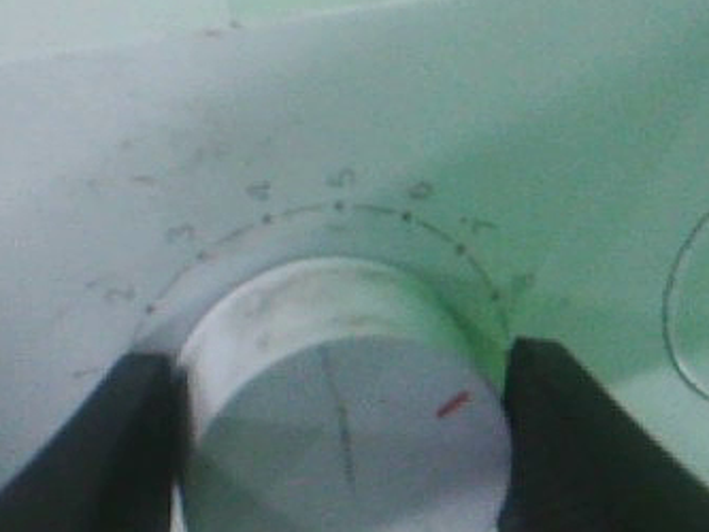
Is distance camera to the point at (546, 52) smaller than 9.2 inches? -> yes
Next, the distance between the point at (592, 152) and the point at (546, 52). Measure in inches. Leave out the unit. -> 0.5
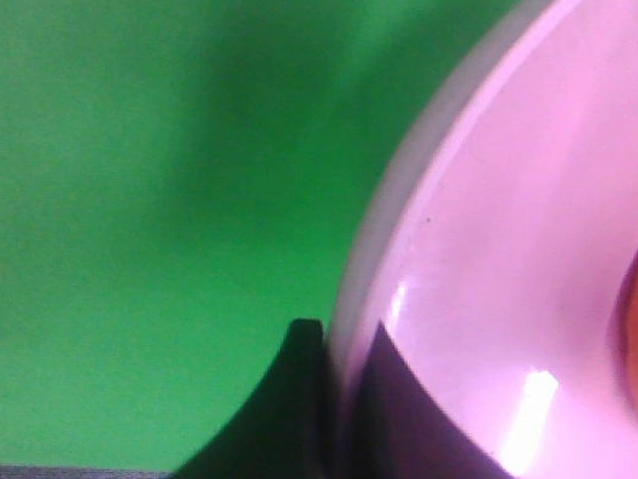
Is distance camera to the point at (33, 174) smaller than 4 inches? -> no
Next, the distance between the point at (33, 174) and the point at (326, 70). Measure in inches. Leave out the unit. -> 3.6
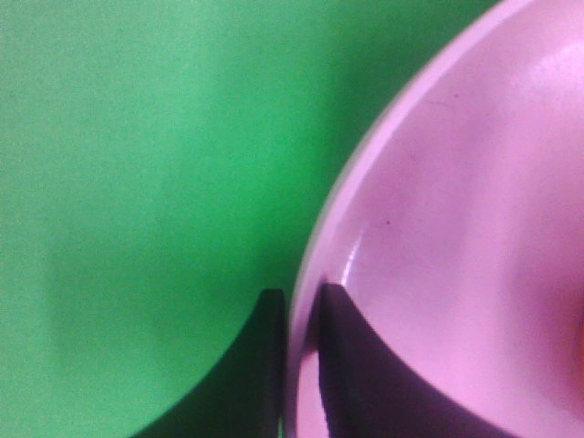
Is distance camera to the point at (290, 103) smaller than 10 inches? -> yes
Next, the distance between the point at (430, 343) and the point at (298, 322). Measure in inches. Leave out the unit. -> 1.7
